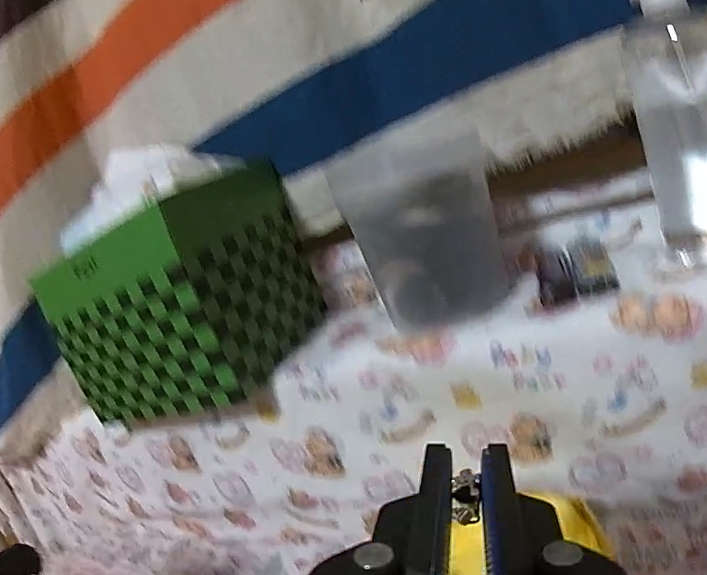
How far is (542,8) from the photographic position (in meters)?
0.244

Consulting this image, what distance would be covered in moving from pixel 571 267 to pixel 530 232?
67 millimetres

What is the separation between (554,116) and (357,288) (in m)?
0.197

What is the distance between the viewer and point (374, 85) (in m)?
0.330

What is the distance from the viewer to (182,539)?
16.19 inches

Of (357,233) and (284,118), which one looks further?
(284,118)

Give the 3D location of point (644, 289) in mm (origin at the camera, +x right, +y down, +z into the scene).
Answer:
(148, -1, 222)

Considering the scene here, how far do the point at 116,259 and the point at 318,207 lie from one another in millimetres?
155

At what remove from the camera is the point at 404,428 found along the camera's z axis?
0.286 m

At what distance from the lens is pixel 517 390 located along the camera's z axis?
0.246m

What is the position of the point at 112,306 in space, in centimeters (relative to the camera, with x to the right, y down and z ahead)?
(-16.2, 0.9, 30.1)

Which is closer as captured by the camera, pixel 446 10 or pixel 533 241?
pixel 446 10

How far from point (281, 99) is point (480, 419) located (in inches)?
10.14

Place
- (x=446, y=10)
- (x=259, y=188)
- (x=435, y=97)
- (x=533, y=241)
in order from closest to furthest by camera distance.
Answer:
1. (x=446, y=10)
2. (x=435, y=97)
3. (x=533, y=241)
4. (x=259, y=188)

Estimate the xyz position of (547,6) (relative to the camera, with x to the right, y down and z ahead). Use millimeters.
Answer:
(104, -171, 243)

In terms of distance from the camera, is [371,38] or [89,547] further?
[89,547]

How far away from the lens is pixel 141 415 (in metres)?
0.337

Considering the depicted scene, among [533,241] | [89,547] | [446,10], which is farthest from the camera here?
[89,547]

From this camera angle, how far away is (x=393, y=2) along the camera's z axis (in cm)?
28.6

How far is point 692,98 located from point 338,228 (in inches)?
10.86

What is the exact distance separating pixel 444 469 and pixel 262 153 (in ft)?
1.027

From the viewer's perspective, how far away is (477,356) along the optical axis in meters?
0.250

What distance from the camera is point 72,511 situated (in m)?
0.483
